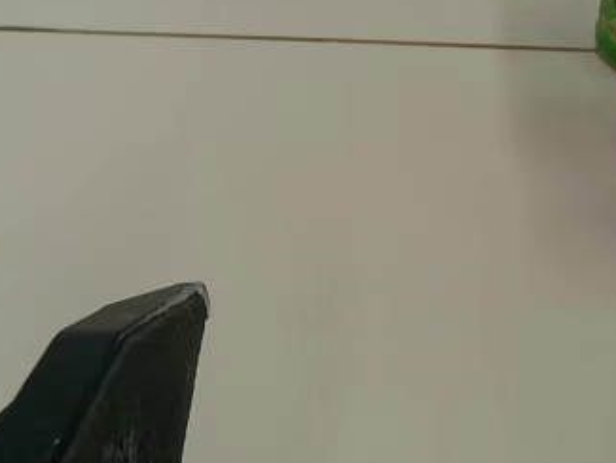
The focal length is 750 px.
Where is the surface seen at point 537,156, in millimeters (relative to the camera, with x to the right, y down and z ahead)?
(109, -35, 345)

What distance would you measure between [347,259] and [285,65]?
14.8 cm

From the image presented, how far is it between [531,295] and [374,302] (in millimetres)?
62

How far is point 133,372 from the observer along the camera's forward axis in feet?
0.254

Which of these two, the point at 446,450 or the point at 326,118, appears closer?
the point at 446,450

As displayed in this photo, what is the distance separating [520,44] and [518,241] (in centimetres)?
15.6

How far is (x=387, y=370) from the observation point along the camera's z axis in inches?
10.37

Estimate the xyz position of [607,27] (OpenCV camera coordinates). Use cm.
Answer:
(15.9, -10.9, 38.3)

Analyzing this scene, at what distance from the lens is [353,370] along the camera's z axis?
0.867 ft

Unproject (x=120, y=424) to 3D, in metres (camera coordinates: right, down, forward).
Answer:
(-0.018, 0.018, 0.073)

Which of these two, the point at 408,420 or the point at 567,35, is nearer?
the point at 408,420

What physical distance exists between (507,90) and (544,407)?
19.2 cm

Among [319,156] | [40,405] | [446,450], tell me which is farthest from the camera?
[319,156]

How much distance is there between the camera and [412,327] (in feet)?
0.912

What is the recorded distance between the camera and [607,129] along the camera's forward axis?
35.7cm

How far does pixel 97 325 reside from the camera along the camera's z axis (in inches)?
3.23

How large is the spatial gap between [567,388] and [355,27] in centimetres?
25.5

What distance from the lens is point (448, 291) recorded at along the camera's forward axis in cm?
29.0

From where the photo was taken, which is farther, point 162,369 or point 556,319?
point 556,319

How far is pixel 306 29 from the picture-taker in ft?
1.418

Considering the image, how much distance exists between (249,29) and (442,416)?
0.882 feet

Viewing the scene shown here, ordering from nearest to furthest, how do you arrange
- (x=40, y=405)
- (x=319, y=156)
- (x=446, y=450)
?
1. (x=40, y=405)
2. (x=446, y=450)
3. (x=319, y=156)

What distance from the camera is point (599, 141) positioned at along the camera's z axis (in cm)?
35.1
